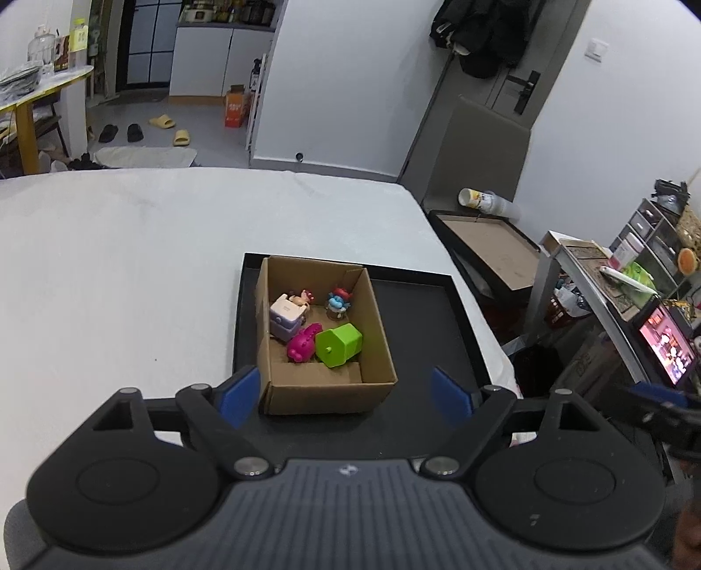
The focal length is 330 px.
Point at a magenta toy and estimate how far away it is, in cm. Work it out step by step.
Location: (302, 344)
Endpoints: (296, 363), (308, 325)
Size in pixels = √((308 - 296)² + (363 - 325)²) = 40 px
Physical size ≈ 5.9 cm
Depth = focal length × physical size / size in pixels = 330 × 5.9 / 40 = 48.7 cm
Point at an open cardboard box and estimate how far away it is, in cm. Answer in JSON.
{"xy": [377, 333], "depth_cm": 43.8}
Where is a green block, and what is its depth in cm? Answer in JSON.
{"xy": [339, 344], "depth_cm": 44.4}
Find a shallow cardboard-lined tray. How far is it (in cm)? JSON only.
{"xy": [490, 246], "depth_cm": 93.6}
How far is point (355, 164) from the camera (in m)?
1.887
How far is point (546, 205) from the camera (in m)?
1.000
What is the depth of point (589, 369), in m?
0.670
